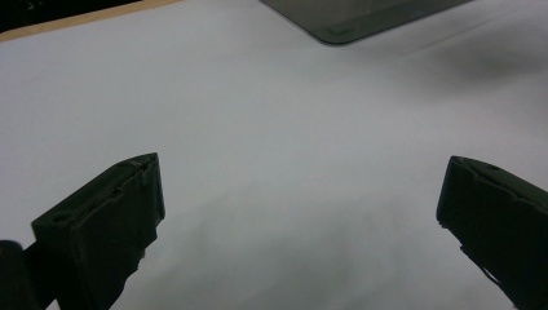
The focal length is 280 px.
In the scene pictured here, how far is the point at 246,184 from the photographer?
6.50 inches

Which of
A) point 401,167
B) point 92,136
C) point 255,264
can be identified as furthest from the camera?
point 92,136

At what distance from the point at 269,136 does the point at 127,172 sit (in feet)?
0.406

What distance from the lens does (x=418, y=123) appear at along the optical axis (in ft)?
0.628

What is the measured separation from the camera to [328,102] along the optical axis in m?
0.210

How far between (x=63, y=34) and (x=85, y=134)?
0.191 metres

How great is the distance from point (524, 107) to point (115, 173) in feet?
0.838

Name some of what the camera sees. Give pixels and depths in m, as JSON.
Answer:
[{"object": "box", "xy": [361, 16], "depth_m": 0.299}]

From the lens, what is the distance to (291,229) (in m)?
0.145

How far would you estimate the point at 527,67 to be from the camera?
22.8 centimetres

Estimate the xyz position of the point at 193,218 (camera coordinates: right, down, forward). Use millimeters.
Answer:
(-43, 35, 151)

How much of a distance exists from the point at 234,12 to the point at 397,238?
298mm

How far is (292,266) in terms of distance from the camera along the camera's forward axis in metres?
0.132

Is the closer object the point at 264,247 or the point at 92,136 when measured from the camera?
the point at 264,247

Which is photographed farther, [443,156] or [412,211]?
[443,156]

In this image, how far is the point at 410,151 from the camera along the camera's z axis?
17.5 centimetres

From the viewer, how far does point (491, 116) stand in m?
0.193

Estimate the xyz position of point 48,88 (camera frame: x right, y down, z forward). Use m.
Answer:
(-0.194, -0.057, 0.241)
